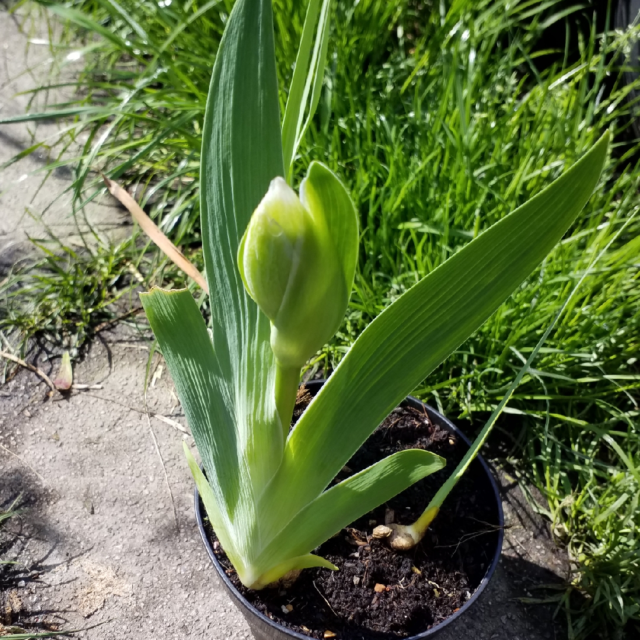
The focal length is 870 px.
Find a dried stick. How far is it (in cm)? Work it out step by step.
Pixel: (154, 233)
Edges: (102, 175), (207, 292)
Apparent size = √((207 − 102)² + (292 − 175)²) = 157 px
Real size ≈ 7.9 cm
Distance = focal length × real size / apparent size = 870 × 7.9 / 157 = 43.8 cm
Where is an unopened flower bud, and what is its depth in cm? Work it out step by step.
Pixel: (301, 262)
Edges: (292, 366), (313, 162)
Apparent size = √((313 − 292)² + (366 − 162)²) = 205 px
Real size ≈ 6.2 cm
Distance = focal length × real size / apparent size = 870 × 6.2 / 205 = 26.3 cm
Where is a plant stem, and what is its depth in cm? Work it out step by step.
Pixel: (286, 393)
Edges: (285, 440), (287, 367)
Apparent size = √((287 − 285)² + (440 − 367)²) = 73 px
Real size ≈ 2.7 cm
Distance = focal length × real size / apparent size = 870 × 2.7 / 73 = 32.2 cm
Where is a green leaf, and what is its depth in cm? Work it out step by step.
Pixel: (424, 334)
Edges: (261, 510), (606, 136)
Apparent size = √((606 − 261)² + (510 − 136)²) = 509 px
Real size ≈ 17.3 cm
Distance = focal length × real size / apparent size = 870 × 17.3 / 509 = 29.6 cm
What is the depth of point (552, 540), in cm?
47.2
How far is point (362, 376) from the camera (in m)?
0.30
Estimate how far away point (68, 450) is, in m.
0.51
